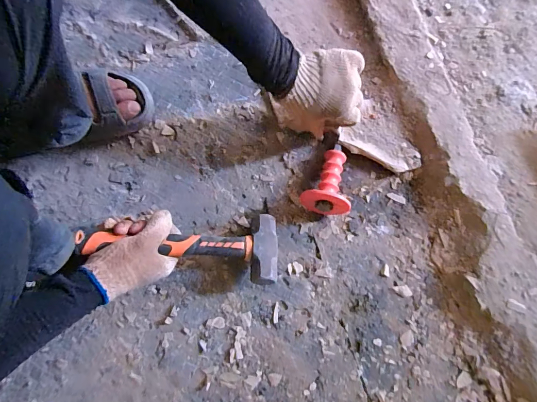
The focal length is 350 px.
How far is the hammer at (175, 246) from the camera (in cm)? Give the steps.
Opposite edges: (75, 249), (278, 249)
Real span parallel to the image plane ≈ 29.4 cm
Span in pixels = 278 - 75 = 203 px
Distance = focal length × real span / span in pixels = 350 × 29.4 / 203 = 50.7 cm
